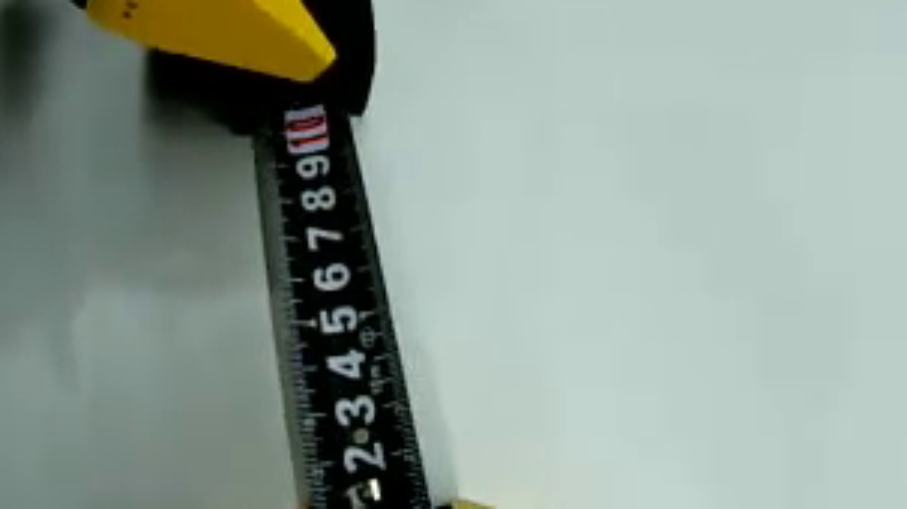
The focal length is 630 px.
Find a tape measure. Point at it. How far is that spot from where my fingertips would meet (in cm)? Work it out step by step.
Where the fingertips would meet: pixel (400, 484), depth ≈ 12.5 cm
Tape measure: pixel (363, 477), depth ≈ 11.0 cm
Forward = object depth - fingertip depth = 11.0 - 12.5 = -1.5 cm
Right of the fingertips ≈ -0.7 cm
Down from the fingertips ≈ -0.9 cm
Total distance = sqrt(forward^2 + right^2 + down^2) = sqrt((-1.5)^2 + (-0.7)^2 + (-0.9)^2) = 1.9 cm
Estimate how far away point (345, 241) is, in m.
0.137
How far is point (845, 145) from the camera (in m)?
0.162
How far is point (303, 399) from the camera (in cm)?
11.8
